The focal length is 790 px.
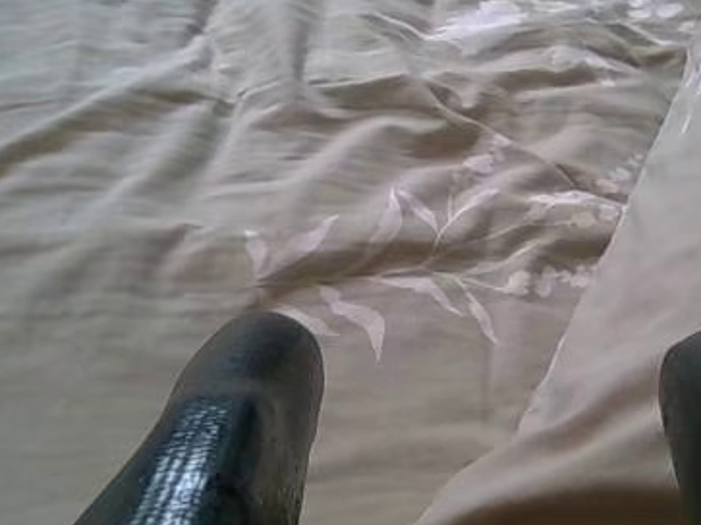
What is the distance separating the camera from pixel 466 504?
242 millimetres

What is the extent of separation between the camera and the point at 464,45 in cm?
47.2

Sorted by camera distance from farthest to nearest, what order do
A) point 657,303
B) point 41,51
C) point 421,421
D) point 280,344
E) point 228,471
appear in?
point 41,51 > point 421,421 > point 657,303 > point 280,344 > point 228,471

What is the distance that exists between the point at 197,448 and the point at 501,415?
28.5cm

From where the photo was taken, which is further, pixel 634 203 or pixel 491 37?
pixel 491 37

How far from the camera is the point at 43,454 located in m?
0.32

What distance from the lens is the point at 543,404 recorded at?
0.900 ft

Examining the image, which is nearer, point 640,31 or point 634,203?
point 634,203

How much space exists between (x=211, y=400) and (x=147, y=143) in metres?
0.36

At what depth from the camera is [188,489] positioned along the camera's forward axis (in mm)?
63

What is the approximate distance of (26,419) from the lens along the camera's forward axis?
1.086ft

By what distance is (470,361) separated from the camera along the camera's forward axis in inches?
13.83

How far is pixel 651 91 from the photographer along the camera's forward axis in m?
0.46

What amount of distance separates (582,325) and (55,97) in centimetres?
29.8

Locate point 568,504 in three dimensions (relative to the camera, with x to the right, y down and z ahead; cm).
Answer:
(6.6, 7.4, 23.0)

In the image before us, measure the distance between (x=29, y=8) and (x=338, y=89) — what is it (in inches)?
7.17

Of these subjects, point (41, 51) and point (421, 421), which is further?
point (41, 51)

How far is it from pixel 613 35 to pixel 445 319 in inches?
9.44

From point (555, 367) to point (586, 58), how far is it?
246 mm

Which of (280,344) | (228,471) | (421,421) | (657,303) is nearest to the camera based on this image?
(228,471)

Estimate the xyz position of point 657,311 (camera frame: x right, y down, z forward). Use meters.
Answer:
(0.108, 0.017, 0.266)

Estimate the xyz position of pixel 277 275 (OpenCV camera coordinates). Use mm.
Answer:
(-34, 6, 373)

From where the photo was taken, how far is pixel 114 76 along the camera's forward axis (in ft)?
1.46
